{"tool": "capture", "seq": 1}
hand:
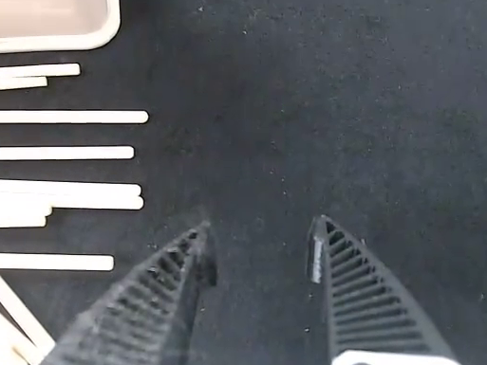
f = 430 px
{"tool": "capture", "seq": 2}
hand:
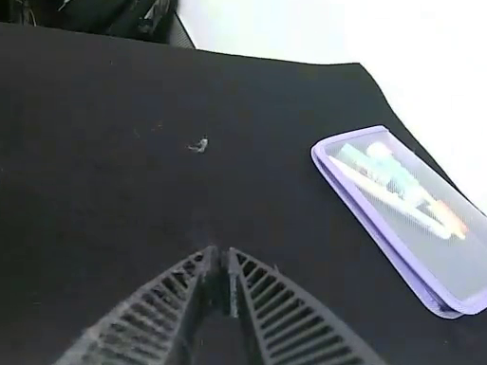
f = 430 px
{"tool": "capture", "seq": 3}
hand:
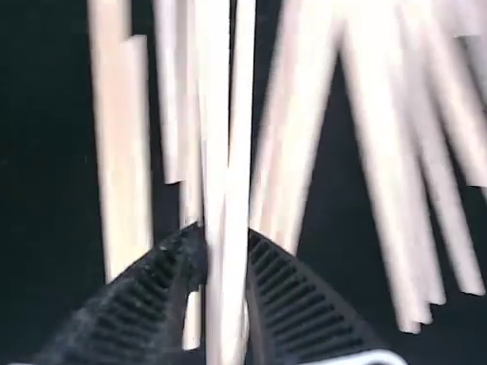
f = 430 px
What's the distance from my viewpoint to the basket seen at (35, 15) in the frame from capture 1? 20.8 cm.
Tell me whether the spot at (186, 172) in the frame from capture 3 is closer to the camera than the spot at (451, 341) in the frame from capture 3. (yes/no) Yes.
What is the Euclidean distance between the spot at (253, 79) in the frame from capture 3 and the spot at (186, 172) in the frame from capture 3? 4.8 cm.
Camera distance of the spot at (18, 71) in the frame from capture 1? 21.4 cm.
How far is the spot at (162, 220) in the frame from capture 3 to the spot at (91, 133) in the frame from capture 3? 4.6 cm.
